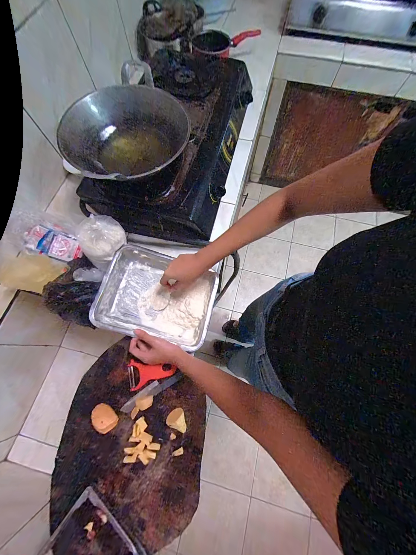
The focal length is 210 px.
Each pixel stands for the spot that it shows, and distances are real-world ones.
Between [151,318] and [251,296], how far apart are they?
954 millimetres

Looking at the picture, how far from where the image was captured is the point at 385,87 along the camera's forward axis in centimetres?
98.3

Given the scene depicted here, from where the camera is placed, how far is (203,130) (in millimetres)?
620

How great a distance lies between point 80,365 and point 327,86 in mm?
1714

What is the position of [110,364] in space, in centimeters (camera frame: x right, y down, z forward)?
(-23.3, 20.8, 49.6)

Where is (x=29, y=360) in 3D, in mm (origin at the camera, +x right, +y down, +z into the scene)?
(-573, 265, 666)

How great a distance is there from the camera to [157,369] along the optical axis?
1.616 feet

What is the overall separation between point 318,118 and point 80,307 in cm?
150.4

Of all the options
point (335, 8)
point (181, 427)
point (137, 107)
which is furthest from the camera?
point (335, 8)

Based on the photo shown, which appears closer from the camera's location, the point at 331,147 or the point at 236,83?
the point at 236,83

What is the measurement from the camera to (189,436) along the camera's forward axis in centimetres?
44.8

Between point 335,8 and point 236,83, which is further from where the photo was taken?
point 335,8

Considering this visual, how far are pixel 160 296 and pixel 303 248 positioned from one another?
1238 millimetres

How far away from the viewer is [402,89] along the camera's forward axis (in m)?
0.987

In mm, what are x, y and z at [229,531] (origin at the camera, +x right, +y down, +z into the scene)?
(103, 1202, 983)

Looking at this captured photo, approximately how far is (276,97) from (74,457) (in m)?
1.642

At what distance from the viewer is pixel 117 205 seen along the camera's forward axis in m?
0.561

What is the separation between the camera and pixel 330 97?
1.075 m

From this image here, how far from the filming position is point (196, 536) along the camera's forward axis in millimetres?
978

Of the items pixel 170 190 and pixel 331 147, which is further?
pixel 331 147

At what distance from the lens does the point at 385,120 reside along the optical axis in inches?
44.34

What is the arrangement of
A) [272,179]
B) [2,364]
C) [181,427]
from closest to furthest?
[181,427] → [2,364] → [272,179]

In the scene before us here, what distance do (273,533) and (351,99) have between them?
213.7 centimetres
